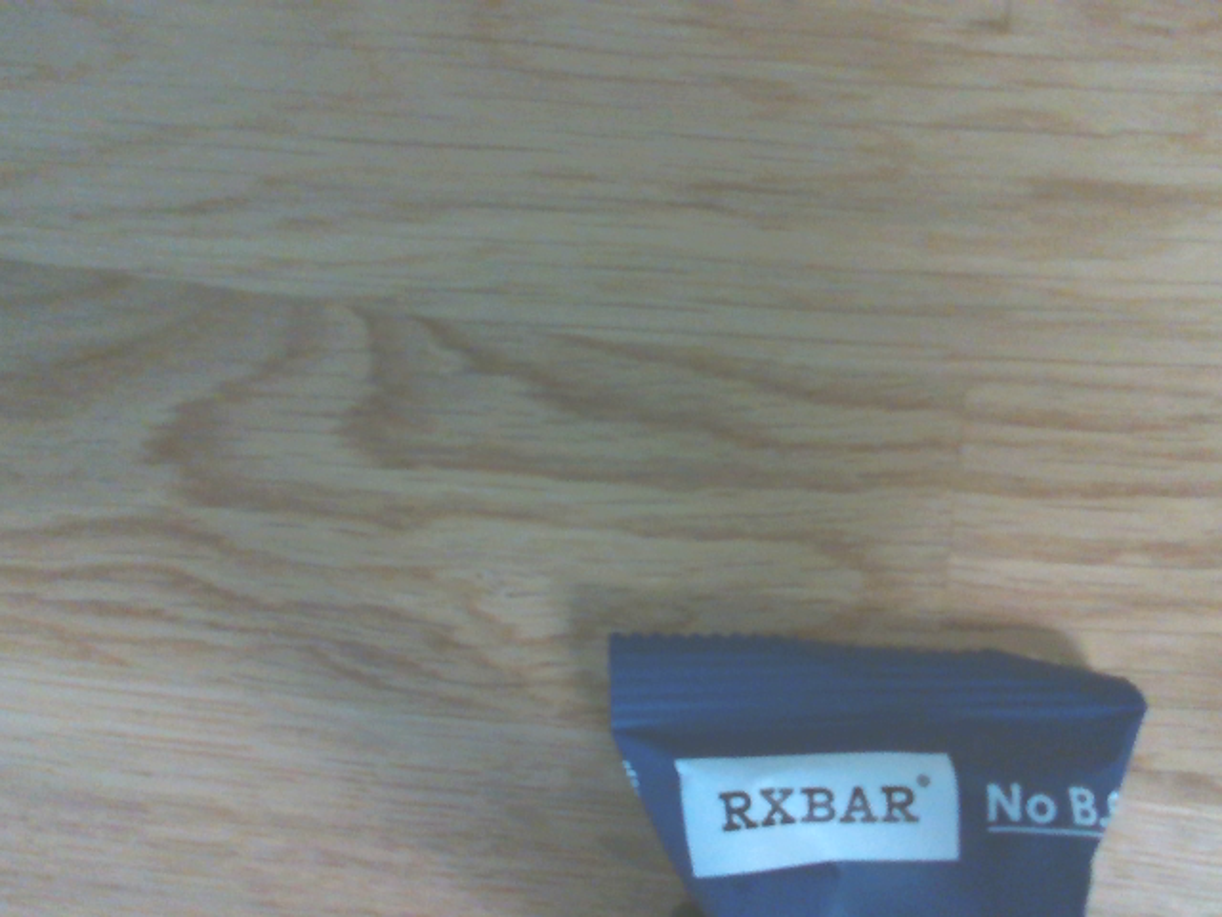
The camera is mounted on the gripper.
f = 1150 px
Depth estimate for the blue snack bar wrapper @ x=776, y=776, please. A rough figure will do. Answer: 13cm
